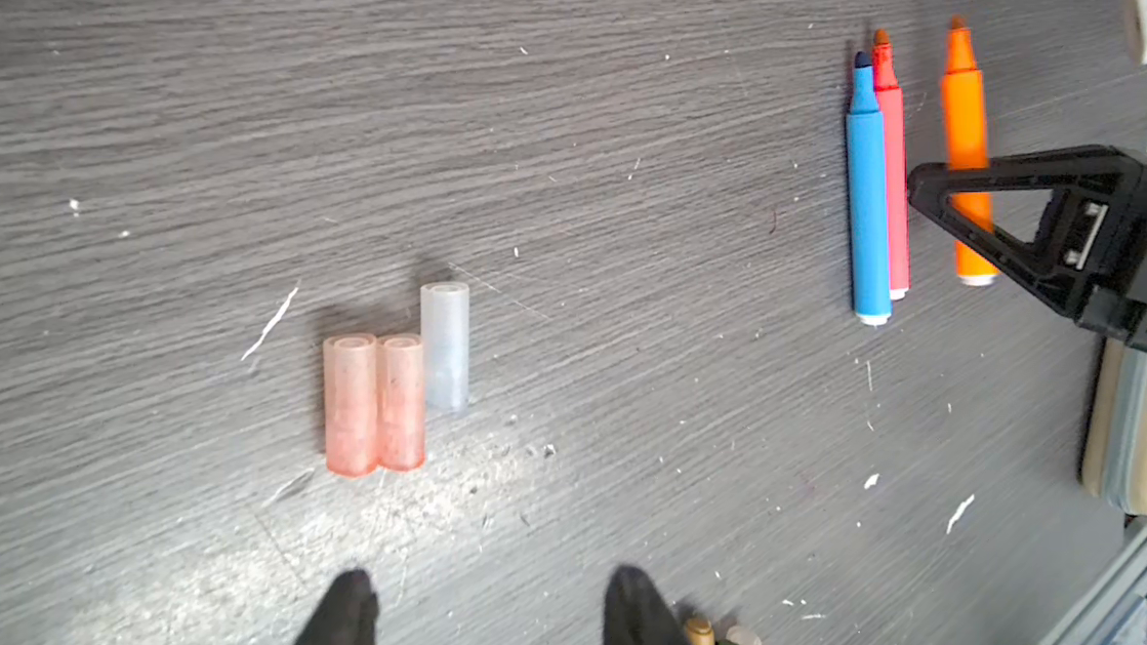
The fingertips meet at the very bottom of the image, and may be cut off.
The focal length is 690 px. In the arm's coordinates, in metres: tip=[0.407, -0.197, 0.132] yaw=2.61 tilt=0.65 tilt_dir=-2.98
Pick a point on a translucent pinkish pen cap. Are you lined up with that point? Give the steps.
Translucent pinkish pen cap: at (354, 348)
Going straight down, the gripper lands at: (263, 387)
Offset right in the picture: about 0.022 m
Offset up in the picture: about 0.010 m
Picture right, in the arm's axes = (cos(yaw), sin(yaw)) = (cos(2.61), sin(2.61)) = (-0.862, 0.507)
Picture up, in the arm's axes = (-sin(yaw), cos(yaw)) = (-0.507, -0.862)
Move = offset right * picture right + offset up * picture up = 0.022 * (-0.862, 0.507) + 0.010 * (-0.507, -0.862) = (-0.024, 0.003) m
Target = tip + move = (0.407, -0.197) + (-0.024, 0.003) = (0.383, -0.194) m
Distance to move = sqrt((-0.024)^2 + 0.003^2) = 0.024 m
Lined up (within 0.02 m)? 0.024 >= 0.02, so no
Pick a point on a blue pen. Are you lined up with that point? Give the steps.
Blue pen: at (866, 122)
Going straight down, the gripper lands at: (263, 387)
Offset right in the picture: about 0.268 m
Offset up in the picture: about 0.077 m
Picture right, in the arm's axes = (cos(yaw), sin(yaw)) = (cos(2.61), sin(2.61)) = (-0.862, 0.507)
Picture up, in the arm's axes = (-sin(yaw), cos(yaw)) = (-0.507, -0.862)
Move = offset right * picture right + offset up * picture up = 0.268 * (-0.862, 0.507) + 0.077 * (-0.507, -0.862) = (-0.270, 0.070) m
Target = tip + move = (0.407, -0.197) + (-0.270, 0.070) = (0.137, -0.127) m
Distance to move = sqrt((-0.270)^2 + 0.070^2) = 0.279 m
Lined up (within 0.02 m)? 0.279 >= 0.02, so no
